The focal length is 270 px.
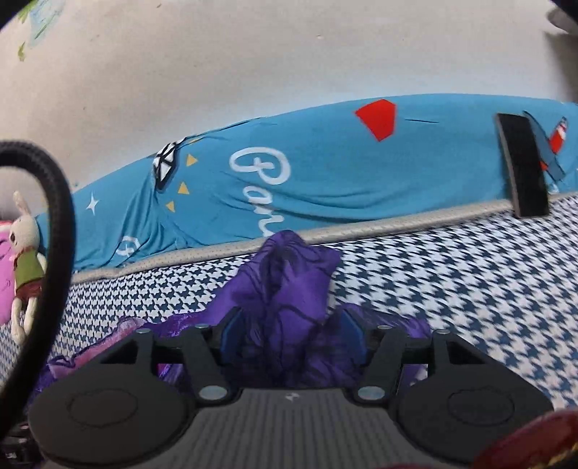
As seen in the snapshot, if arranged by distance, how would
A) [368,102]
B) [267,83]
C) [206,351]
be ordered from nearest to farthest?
[206,351] → [368,102] → [267,83]

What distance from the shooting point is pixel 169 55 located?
1.186 ft

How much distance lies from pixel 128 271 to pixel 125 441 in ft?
1.569

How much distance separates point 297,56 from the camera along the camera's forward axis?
0.360 meters

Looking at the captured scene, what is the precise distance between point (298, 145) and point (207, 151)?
138 mm

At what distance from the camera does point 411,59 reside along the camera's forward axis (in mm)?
333

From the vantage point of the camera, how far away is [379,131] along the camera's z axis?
1.086 feet

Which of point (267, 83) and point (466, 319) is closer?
point (466, 319)

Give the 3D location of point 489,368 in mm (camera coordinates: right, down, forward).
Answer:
(56, 34, 56)

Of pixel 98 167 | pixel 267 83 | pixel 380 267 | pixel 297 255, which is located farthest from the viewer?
pixel 98 167

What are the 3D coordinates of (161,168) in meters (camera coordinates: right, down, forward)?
(-0.214, -0.135, 0.392)

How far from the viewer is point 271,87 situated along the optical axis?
394 mm

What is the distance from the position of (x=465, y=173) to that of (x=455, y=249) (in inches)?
5.20

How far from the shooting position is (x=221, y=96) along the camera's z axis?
406mm

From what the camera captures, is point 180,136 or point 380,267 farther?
point 180,136

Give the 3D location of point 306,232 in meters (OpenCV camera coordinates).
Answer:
(0.021, -0.025, 0.373)

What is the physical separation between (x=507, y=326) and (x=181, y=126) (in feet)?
1.870

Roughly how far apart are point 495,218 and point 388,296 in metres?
0.224

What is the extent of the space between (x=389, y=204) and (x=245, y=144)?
0.723 feet

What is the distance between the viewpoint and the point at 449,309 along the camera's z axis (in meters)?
0.222

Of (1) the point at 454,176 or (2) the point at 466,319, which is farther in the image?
(1) the point at 454,176

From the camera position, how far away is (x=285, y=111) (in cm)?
41.2

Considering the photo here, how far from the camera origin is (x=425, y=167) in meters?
0.332
